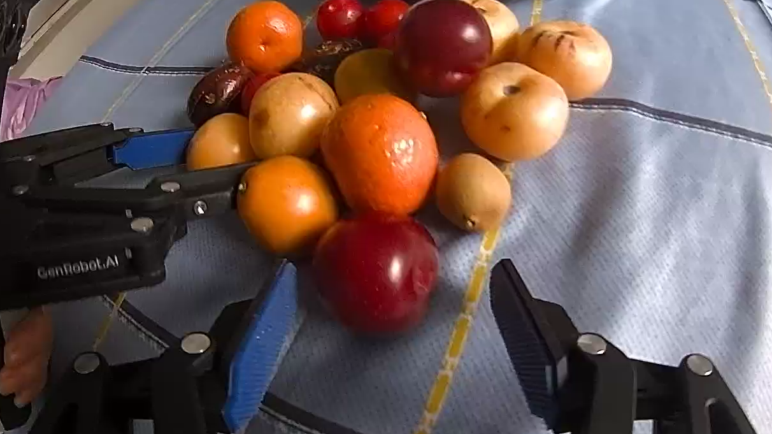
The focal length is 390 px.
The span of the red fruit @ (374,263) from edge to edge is 3.9 centimeters.
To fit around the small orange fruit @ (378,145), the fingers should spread 3.8 centimeters.
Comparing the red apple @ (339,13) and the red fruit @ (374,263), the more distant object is the red apple.
